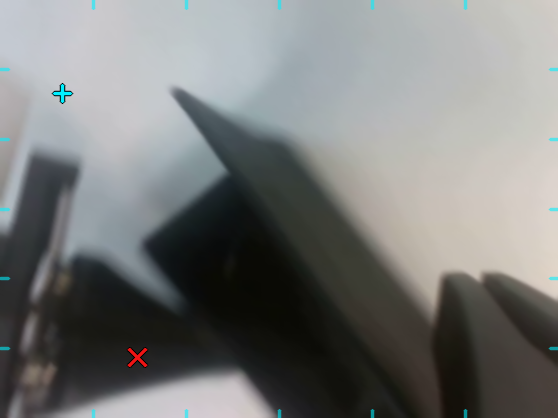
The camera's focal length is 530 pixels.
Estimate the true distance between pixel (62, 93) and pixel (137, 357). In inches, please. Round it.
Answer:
6 inches
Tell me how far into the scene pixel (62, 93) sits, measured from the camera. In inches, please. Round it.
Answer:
11 inches
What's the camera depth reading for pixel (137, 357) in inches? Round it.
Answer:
8 inches
